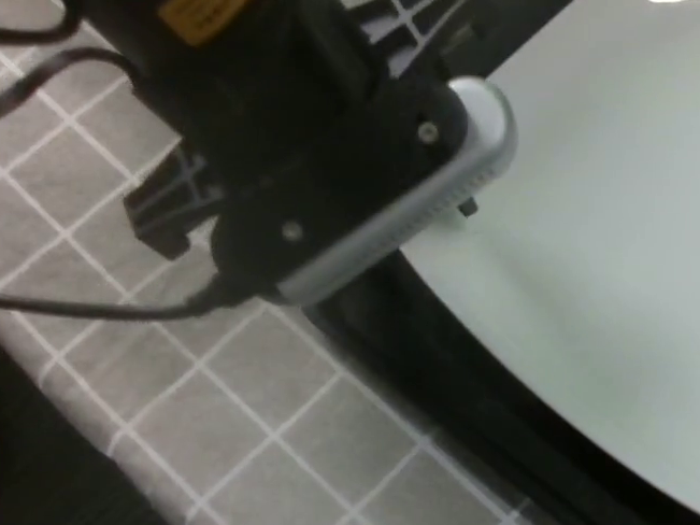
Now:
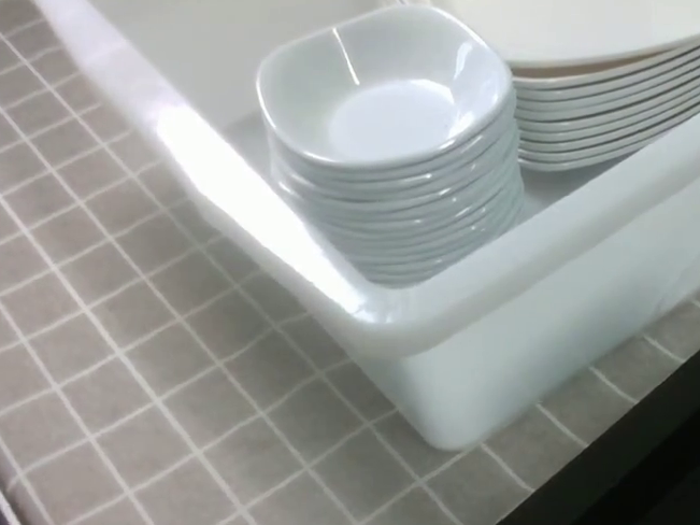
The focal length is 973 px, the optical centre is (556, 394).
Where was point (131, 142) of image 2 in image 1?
out of view
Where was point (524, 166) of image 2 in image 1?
out of view
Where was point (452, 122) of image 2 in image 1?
out of view
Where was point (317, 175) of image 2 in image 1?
out of view
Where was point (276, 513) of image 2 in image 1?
[106, 120]
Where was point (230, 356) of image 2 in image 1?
out of view
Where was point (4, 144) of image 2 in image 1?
out of view
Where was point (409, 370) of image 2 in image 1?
out of view
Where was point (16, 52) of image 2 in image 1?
out of view
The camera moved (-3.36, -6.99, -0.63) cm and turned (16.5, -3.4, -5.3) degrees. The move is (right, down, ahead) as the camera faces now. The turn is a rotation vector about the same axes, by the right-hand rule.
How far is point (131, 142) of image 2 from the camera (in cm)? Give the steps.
Same point in image 1: out of view, so can't triangulate
Depth by eye ≈ 68.6 cm
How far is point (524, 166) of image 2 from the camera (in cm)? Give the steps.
Same point in image 1: out of view, so can't triangulate
Depth by eye ≈ 62.9 cm
